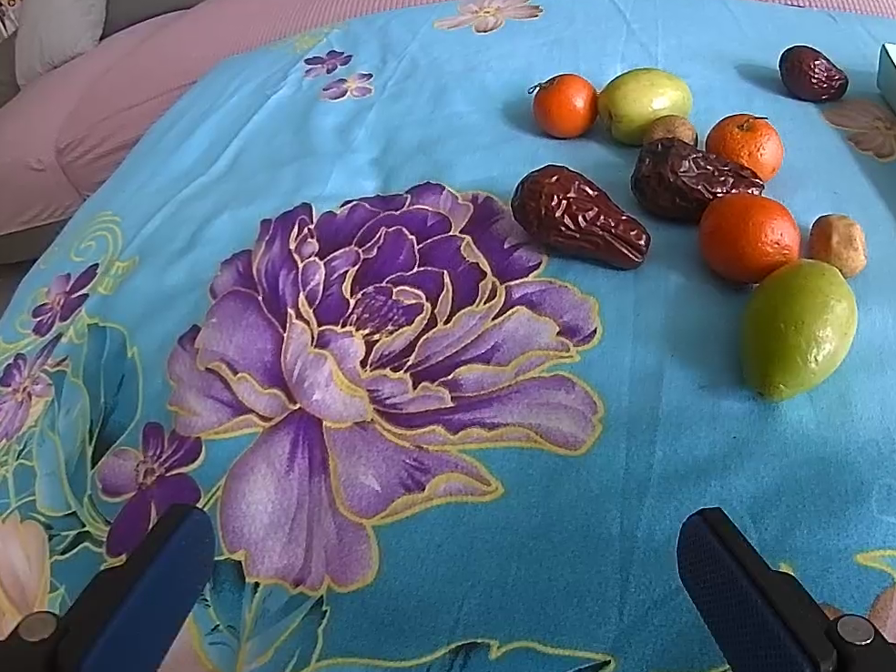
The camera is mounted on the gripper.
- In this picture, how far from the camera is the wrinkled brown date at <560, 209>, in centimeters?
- approx. 20 cm
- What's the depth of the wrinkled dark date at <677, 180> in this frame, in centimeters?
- approx. 20 cm
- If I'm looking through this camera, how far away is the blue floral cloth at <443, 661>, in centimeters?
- approx. 13 cm
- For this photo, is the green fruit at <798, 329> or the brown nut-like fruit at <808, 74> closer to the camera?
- the green fruit
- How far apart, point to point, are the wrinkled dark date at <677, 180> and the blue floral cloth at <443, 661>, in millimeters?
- approx. 185 mm
